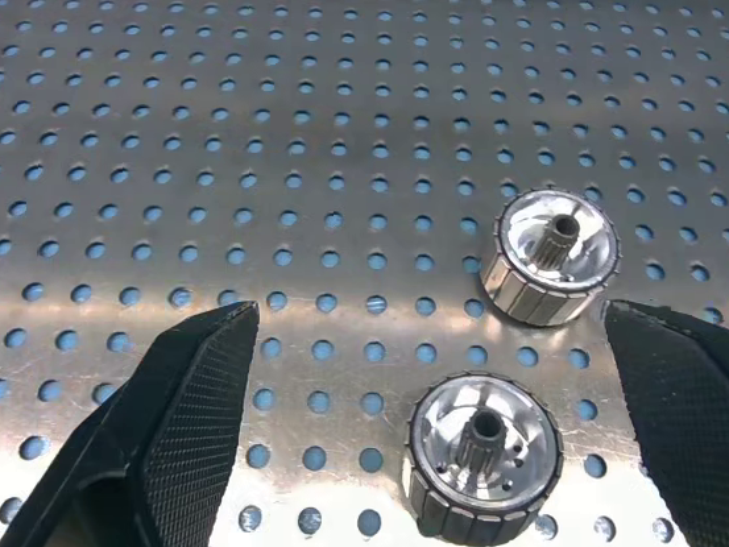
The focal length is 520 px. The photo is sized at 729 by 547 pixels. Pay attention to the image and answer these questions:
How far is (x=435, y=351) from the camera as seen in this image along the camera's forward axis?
0.170 metres

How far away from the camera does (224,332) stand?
86mm

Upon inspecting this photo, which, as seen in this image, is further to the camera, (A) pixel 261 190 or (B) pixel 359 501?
(A) pixel 261 190

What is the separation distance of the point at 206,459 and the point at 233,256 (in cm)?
11.4

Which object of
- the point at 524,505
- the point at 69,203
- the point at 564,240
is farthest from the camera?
the point at 69,203

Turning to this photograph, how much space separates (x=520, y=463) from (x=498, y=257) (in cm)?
6.1

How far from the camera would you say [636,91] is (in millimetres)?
227

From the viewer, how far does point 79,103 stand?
0.702 ft

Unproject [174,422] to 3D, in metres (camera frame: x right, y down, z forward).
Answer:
(-0.024, 0.019, 0.067)

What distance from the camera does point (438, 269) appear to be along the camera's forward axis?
18.3 centimetres

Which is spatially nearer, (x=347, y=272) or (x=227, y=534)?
(x=227, y=534)

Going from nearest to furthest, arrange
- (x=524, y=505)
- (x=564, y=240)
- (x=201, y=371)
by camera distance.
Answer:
(x=201, y=371) → (x=524, y=505) → (x=564, y=240)

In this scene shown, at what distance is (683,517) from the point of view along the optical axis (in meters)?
0.079

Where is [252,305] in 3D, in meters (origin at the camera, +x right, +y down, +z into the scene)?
(-0.022, 0.006, 0.104)

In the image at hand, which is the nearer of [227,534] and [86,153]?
[227,534]

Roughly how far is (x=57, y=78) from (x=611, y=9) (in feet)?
0.861

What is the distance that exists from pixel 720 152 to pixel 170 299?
224 millimetres

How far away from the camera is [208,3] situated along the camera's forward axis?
0.815ft

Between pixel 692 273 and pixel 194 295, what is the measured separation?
178mm

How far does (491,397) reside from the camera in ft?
0.447

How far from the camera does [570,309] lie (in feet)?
0.526

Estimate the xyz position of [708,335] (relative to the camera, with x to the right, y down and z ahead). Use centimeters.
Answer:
(5.2, 0.9, 7.7)

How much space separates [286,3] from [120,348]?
0.181 m
